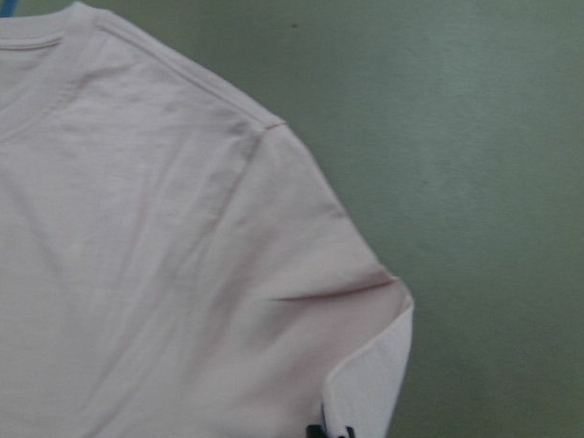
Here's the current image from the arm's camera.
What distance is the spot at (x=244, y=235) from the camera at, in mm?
approximately 227 millimetres
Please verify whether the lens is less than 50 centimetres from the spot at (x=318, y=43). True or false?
true
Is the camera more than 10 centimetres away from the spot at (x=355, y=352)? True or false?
true
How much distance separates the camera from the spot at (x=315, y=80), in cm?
approximately 24.7 centimetres
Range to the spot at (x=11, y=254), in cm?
approximately 23.4 centimetres
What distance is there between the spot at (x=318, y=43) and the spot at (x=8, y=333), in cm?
approximately 22.7 centimetres
